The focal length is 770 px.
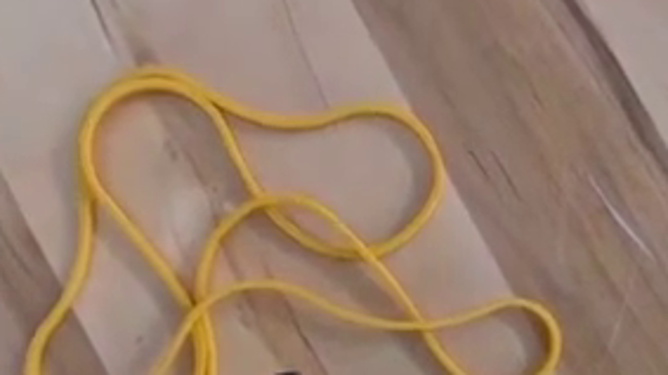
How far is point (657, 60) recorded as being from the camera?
0.547ft

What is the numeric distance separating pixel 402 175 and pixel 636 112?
0.170 feet

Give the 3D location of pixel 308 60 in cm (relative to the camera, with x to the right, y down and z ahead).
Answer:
(-0.6, -2.7, 17.2)

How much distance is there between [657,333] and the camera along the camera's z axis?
0.160 metres

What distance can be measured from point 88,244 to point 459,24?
0.309 ft

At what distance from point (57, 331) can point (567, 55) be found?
12.7 cm

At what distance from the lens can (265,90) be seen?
17.2 centimetres

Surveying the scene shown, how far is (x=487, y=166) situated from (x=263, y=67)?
0.054 m

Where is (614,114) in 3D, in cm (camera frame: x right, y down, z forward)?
(6.0, -1.5, 16.6)

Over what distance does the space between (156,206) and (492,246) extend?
74 millimetres

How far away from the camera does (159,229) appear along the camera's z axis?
0.170m

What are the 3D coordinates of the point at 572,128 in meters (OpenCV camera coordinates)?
(0.051, -0.012, 0.166)

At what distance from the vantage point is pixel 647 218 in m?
0.163

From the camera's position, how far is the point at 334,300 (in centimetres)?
16.6

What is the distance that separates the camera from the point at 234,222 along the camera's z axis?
0.168 m

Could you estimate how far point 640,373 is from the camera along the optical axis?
159mm

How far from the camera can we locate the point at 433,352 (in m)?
0.162

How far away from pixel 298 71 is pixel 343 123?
0.050 feet
